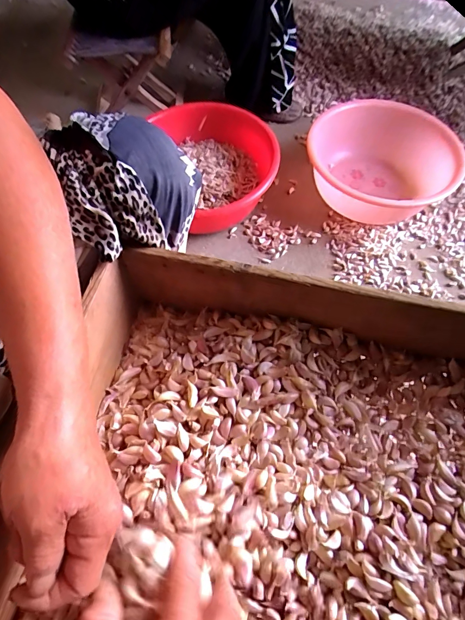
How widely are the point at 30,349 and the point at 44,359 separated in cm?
1.2

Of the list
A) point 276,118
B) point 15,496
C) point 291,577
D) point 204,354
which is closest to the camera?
point 15,496

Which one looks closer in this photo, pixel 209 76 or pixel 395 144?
pixel 395 144

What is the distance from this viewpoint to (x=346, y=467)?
0.347m

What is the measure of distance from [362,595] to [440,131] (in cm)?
103.7

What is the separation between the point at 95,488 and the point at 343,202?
0.825 meters

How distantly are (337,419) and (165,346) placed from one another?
19.9 centimetres

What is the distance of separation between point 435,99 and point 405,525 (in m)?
1.237

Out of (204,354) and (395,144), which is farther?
(395,144)

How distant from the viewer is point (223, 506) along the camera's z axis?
0.983 ft

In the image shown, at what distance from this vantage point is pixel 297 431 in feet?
1.189

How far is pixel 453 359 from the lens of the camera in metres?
0.379

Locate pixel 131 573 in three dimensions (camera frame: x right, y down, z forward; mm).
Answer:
(-73, 191, 257)

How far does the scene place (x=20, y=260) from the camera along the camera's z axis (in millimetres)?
245

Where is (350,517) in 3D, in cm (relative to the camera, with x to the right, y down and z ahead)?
(10.5, 18.6, 32.0)

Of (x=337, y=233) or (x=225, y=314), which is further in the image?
(x=337, y=233)

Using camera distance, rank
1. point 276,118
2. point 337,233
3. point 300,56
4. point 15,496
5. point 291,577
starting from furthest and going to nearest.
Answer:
point 300,56, point 276,118, point 337,233, point 291,577, point 15,496

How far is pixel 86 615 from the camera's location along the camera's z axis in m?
0.224

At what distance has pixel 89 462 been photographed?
0.771ft

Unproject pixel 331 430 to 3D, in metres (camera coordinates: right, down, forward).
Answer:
(0.101, 0.123, 0.369)

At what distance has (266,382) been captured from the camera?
1.213ft

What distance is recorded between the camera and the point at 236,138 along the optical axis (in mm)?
960

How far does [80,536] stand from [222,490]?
0.123 metres
